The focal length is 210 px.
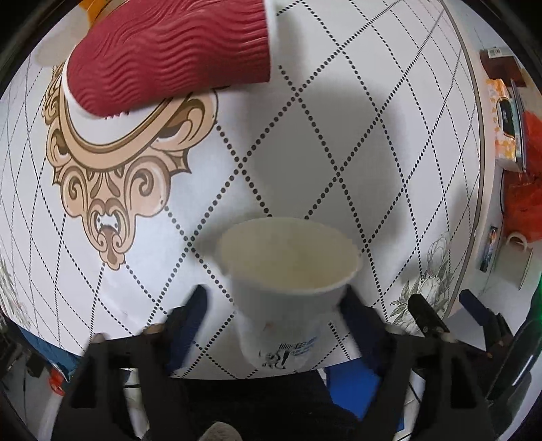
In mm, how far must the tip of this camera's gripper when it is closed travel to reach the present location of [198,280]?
57

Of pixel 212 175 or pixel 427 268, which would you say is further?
pixel 427 268

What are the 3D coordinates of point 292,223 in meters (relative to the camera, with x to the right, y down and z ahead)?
(0.013, -0.005, 0.142)

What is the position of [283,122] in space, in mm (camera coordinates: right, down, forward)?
(7, -72, 125)

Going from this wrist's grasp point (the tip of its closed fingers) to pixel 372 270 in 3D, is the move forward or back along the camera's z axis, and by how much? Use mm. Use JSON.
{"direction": "forward", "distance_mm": 38}

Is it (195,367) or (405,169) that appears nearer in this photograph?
(405,169)

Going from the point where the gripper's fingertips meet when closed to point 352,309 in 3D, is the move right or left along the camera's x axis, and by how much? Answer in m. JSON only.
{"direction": "right", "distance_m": 0.039}

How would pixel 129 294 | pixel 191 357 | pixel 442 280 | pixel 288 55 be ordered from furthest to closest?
1. pixel 442 280
2. pixel 191 357
3. pixel 129 294
4. pixel 288 55

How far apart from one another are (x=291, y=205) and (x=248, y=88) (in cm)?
8.7

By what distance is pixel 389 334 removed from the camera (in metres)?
0.068

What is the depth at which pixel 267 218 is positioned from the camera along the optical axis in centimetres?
14.0

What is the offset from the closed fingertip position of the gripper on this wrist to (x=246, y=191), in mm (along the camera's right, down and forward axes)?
(-17, -61, 3)

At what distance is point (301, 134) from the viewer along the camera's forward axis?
0.422 ft

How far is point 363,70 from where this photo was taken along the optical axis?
0.118 m

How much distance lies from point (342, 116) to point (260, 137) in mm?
63

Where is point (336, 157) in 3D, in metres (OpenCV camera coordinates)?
(0.045, -0.052, 0.136)

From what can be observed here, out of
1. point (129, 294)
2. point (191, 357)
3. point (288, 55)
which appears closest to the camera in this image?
point (288, 55)

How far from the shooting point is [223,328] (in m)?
0.161

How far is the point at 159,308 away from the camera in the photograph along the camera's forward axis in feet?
0.482

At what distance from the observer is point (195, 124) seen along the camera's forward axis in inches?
4.57

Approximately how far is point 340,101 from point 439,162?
0.125 metres

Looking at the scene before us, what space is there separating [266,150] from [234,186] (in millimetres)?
31

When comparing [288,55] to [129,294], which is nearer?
[288,55]

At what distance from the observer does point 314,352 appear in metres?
0.186

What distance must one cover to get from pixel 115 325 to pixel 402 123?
0.325 m

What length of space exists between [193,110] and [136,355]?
13.9cm

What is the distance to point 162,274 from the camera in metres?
0.140
